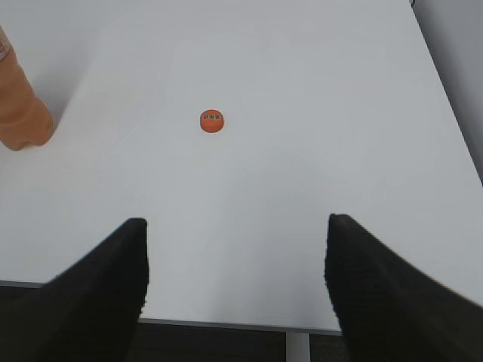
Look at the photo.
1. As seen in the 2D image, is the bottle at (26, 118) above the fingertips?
Yes.
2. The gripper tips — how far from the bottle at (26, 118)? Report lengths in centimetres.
About 36.9 centimetres straight-line.
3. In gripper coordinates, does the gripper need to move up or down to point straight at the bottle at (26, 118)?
Move the gripper down.
